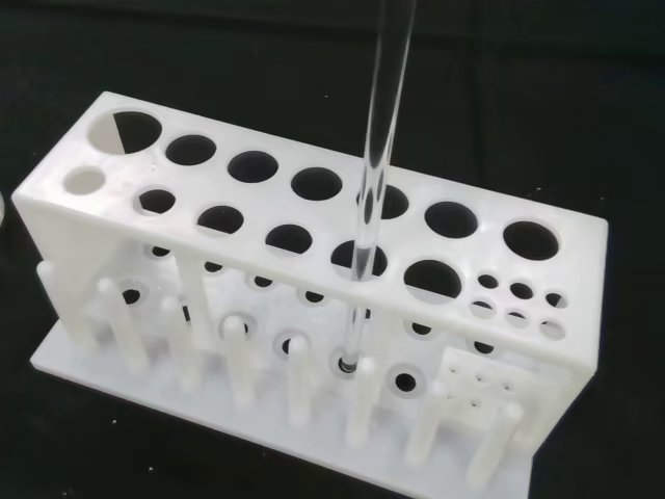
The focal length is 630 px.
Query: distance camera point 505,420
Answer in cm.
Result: 22.7 cm
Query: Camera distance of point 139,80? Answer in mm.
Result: 435 mm
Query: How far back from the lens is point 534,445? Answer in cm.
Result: 26.8 cm
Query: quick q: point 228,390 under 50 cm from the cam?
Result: Yes
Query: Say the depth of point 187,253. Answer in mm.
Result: 241 mm
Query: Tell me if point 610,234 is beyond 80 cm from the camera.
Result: No
